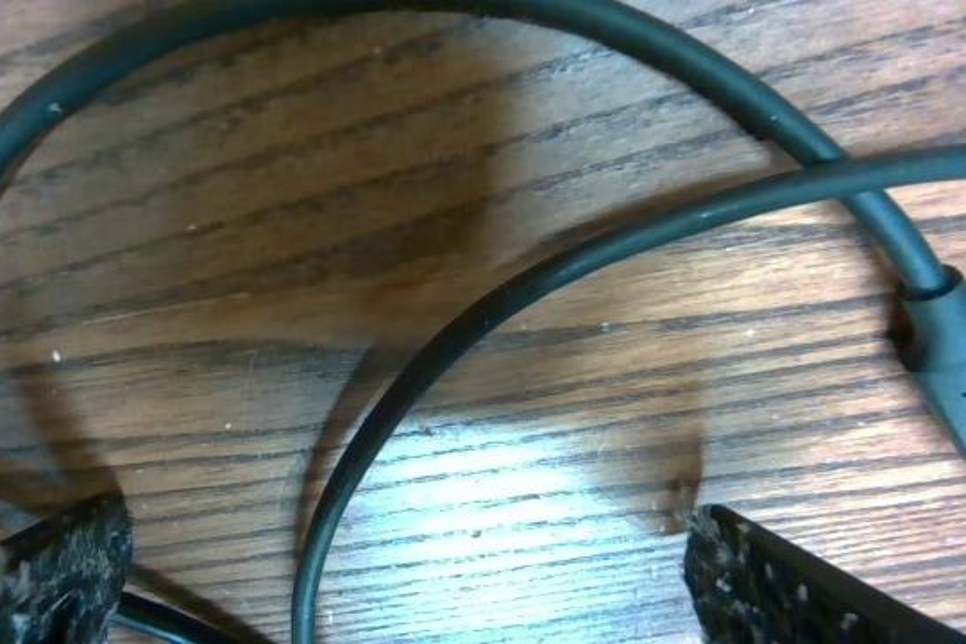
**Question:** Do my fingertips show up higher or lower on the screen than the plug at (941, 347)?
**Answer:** lower

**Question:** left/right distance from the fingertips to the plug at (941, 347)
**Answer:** right: 73mm

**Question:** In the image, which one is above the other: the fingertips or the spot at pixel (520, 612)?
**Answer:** the fingertips

